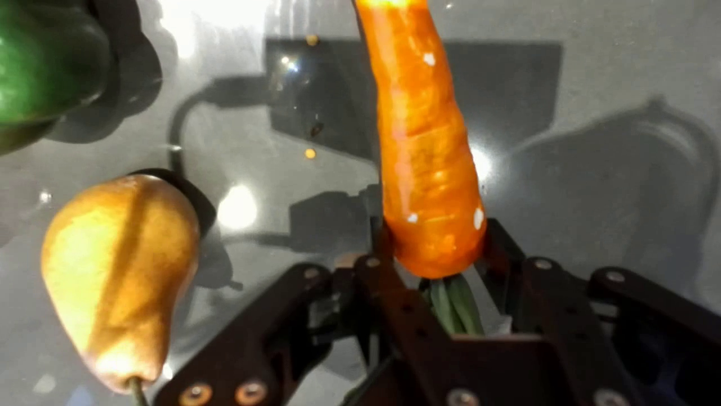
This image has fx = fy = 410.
A grasp on the brown-yellow pear requires a jaw opening of about 0.060 meters.
A straight line from the green pepper at (48, 67) to the orange carrot at (419, 129) would be 0.120 meters long.
